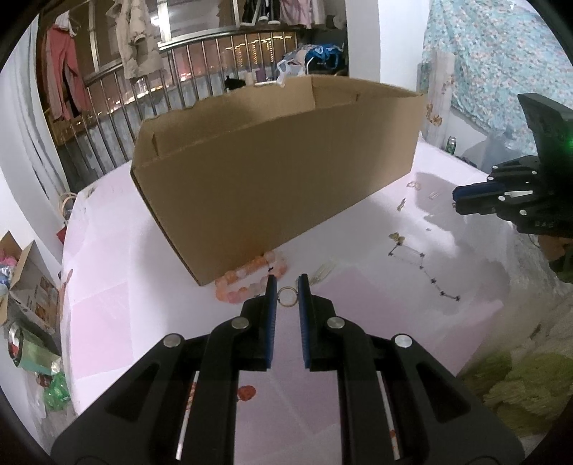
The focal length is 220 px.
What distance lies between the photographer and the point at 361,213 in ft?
0.71

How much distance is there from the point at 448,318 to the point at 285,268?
141 millimetres

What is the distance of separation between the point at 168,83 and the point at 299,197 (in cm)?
224.5

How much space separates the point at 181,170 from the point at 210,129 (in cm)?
22.6

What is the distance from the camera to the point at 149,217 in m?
0.25

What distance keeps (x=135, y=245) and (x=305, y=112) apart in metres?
0.23

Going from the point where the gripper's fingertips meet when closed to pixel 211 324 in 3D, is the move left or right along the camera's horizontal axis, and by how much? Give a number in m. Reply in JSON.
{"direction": "left", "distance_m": 0.056}

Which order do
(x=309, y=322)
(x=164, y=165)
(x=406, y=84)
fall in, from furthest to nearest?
(x=406, y=84) → (x=164, y=165) → (x=309, y=322)

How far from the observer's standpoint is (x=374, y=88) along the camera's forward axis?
0.24 meters

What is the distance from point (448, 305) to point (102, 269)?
0.35 meters

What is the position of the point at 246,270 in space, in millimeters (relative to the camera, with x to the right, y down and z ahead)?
(-34, 35, 174)

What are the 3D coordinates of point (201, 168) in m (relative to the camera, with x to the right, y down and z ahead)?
(-0.048, -0.033, 0.114)

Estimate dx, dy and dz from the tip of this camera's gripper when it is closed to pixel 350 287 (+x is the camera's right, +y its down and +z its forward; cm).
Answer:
(4.8, 1.1, 2.9)

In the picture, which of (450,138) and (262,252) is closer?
(262,252)

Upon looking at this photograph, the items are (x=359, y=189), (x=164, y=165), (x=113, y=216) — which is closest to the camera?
(x=164, y=165)

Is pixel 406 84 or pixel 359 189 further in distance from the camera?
pixel 406 84

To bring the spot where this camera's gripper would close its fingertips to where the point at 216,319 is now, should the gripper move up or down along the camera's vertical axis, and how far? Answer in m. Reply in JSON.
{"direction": "down", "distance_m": 0.034}

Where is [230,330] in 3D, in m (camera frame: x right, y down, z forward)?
(-0.021, 0.038, 0.073)

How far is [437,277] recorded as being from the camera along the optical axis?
15.3 cm

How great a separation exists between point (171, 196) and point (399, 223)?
20.2 cm

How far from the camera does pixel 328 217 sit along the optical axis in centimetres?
21.1

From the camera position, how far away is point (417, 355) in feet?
0.18

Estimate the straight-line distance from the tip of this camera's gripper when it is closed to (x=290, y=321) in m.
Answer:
0.03

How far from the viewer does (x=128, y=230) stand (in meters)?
0.23

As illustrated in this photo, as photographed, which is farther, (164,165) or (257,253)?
(257,253)

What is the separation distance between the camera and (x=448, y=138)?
1194 mm

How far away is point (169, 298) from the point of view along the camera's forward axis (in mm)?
163
